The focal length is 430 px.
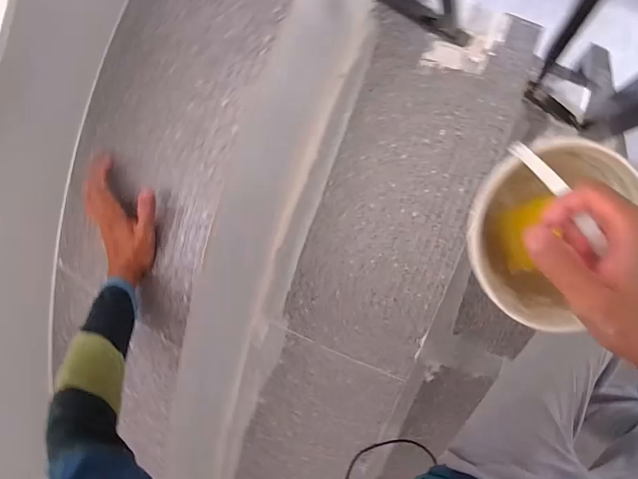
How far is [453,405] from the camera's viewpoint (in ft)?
2.780

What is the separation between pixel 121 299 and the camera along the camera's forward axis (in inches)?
18.64

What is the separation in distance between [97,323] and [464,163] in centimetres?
54.5

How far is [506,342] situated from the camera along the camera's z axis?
80.0 centimetres

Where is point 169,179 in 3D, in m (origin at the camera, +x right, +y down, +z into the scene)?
(-0.187, -0.070, 0.506)

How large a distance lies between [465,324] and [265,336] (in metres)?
0.395

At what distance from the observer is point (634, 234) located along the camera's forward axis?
189 mm

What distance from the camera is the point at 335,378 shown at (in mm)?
700

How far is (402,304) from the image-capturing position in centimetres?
64.4

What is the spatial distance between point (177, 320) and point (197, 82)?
29.4 centimetres

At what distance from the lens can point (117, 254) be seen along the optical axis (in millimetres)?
497

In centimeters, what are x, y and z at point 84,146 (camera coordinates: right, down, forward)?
(-35.0, -12.4, 55.0)

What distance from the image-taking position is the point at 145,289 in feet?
1.756

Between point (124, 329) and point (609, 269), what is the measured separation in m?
0.501

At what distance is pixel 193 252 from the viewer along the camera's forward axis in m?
0.506

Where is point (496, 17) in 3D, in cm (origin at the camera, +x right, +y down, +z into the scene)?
(25.8, -33.7, 54.5)
